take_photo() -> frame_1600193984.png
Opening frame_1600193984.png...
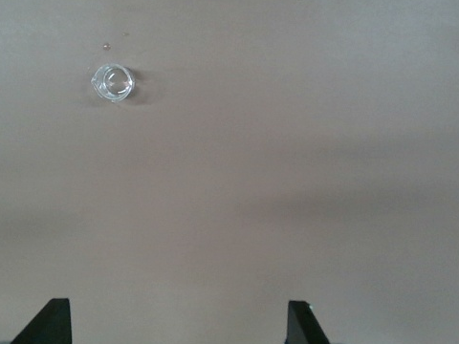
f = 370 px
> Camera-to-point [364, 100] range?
57.3 cm
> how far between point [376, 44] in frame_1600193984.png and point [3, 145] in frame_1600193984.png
57.4 cm
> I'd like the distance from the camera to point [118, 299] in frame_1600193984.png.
62.3 cm
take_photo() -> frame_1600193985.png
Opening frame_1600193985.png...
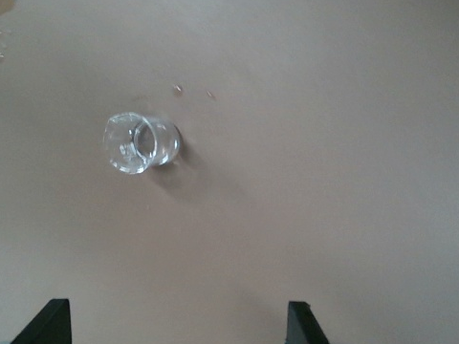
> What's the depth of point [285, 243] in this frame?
32.9 cm
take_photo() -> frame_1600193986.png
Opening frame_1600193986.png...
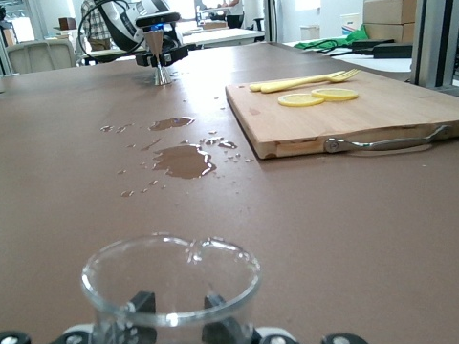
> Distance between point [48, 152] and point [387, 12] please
101.5 cm
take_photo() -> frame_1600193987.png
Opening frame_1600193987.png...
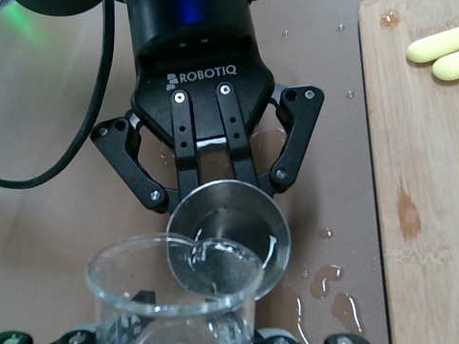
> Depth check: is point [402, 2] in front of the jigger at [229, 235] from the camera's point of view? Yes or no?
no
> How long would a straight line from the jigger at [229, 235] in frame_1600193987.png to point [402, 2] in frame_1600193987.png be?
27.9 cm
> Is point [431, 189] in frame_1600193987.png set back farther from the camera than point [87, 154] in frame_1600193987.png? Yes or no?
no
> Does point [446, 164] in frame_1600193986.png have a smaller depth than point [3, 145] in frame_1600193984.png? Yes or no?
yes
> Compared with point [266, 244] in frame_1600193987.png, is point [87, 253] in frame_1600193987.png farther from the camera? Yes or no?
yes
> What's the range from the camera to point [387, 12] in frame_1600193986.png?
107.4 cm
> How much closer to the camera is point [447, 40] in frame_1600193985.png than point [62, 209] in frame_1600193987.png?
8.9 cm
